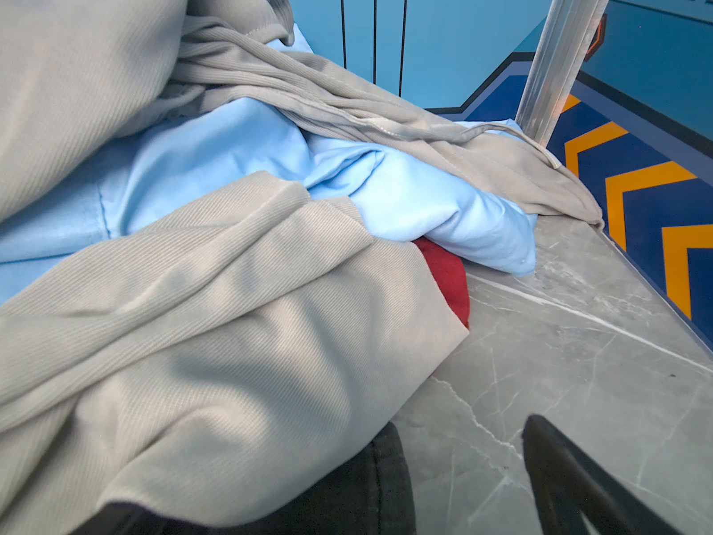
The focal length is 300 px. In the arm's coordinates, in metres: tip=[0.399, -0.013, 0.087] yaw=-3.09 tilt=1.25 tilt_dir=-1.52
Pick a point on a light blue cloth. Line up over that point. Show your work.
Light blue cloth: pixel (419, 203)
Spot straight below the gripper: (371, 461)
Gap right in the image ≈ 0.025 m
Gap up in the image ≈ 0.102 m
Image right, in the arm's axes = (cos(yaw), sin(yaw)) = (cos(-3.09), sin(-3.09)) = (-0.999, -0.052)
Image up, in the arm's axes = (-sin(yaw), cos(yaw)) = (0.052, -0.999)
Move = gap right × image right + gap up × image up = 0.025 × (-0.999, -0.052) + 0.102 × (0.052, -0.999) = (-0.020, -0.103) m
Goal = tip + move = (0.399, -0.013) + (-0.020, -0.103) = (0.379, -0.116) m
Distance to move = √((-0.020)² + (-0.103)²) = 0.105 m
Already lined up (within 0.02 m)? 0.105 ≥ 0.02, so no
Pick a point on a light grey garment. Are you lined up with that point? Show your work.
Light grey garment: pixel (216, 334)
Spot straight below the gripper: (371, 461)
Gap right in the image ≈ -0.050 m
Gap up in the image ≈ 0.023 m
Image right, in the arm's axes = (cos(yaw), sin(yaw)) = (cos(-3.09), sin(-3.09)) = (-0.999, -0.052)
Image up, in the arm's axes = (-sin(yaw), cos(yaw)) = (0.052, -0.999)
Move = gap right × image right + gap up × image up = -0.050 × (-0.999, -0.052) + 0.023 × (0.052, -0.999) = (0.051, -0.020) m
Goal = tip + move = (0.399, -0.013) + (0.051, -0.020) = (0.450, -0.033) m
Distance to move = √(0.051² + (-0.020)²) = 0.055 m
Lined up (within 0.02 m)? 0.055 ≥ 0.02, so no
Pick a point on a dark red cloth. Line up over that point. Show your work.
Dark red cloth: pixel (448, 277)
Spot straight below the gripper: (371, 461)
Gap right in the image ≈ 0.049 m
Gap up in the image ≈ 0.096 m
Image right, in the arm's axes = (cos(yaw), sin(yaw)) = (cos(-3.09), sin(-3.09)) = (-0.999, -0.052)
Image up, in the arm's axes = (-sin(yaw), cos(yaw)) = (0.052, -0.999)
Move = gap right × image right + gap up × image up = 0.049 × (-0.999, -0.052) + 0.096 × (0.052, -0.999) = (-0.044, -0.098) m
Goal = tip + move = (0.399, -0.013) + (-0.044, -0.098) = (0.355, -0.111) m
Distance to move = √((-0.044)² + (-0.098)²) = 0.107 m
Already lined up (within 0.02 m)? 0.107 ≥ 0.02, so no
